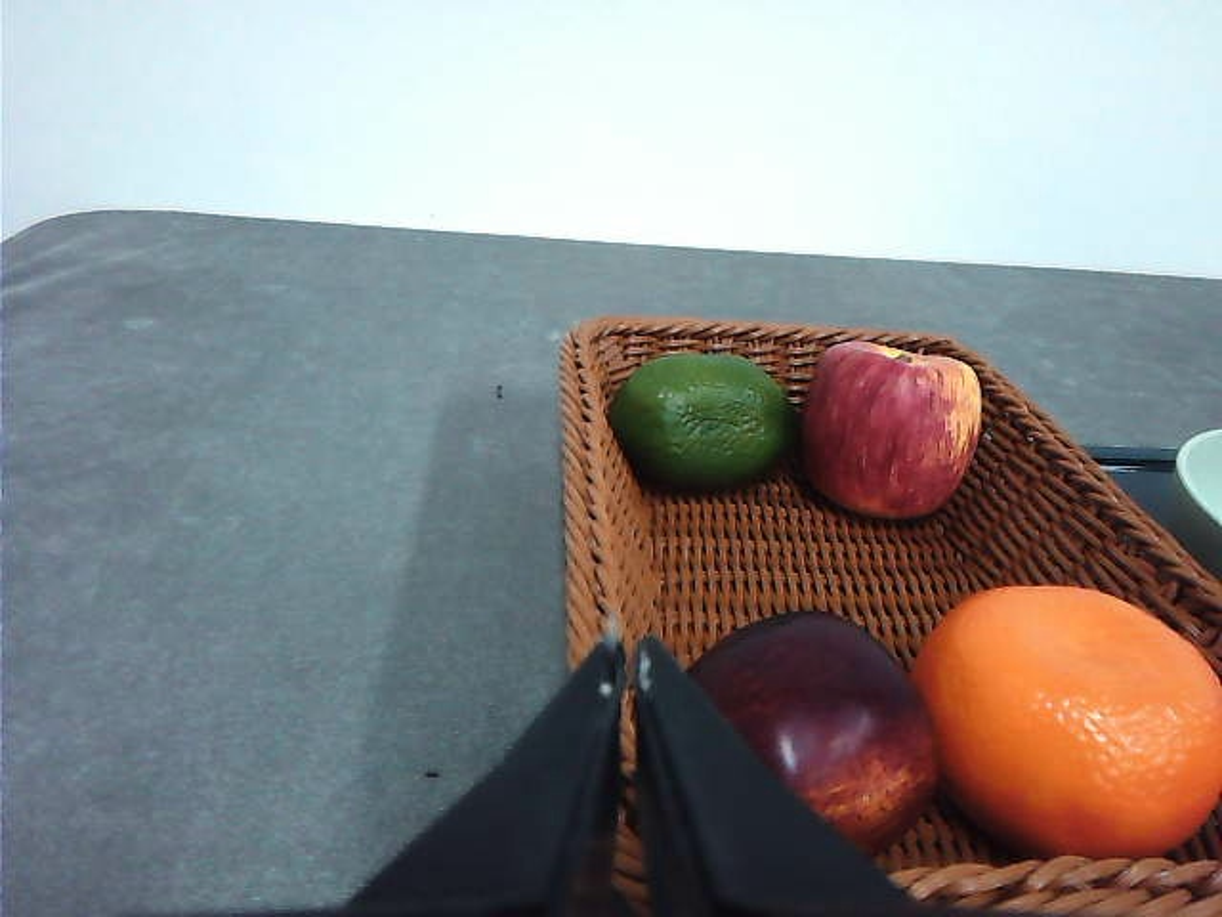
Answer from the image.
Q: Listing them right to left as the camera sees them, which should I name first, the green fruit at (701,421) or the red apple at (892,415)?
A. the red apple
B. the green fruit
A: A
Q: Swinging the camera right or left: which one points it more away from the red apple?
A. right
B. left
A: B
